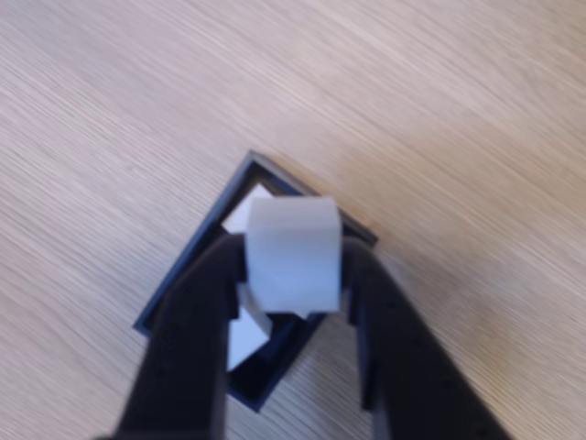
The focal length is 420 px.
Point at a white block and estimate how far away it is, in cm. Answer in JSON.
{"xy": [308, 270], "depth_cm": 12.1}
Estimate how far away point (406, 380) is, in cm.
7.3
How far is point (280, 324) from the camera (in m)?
0.165
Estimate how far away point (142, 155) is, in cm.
17.7
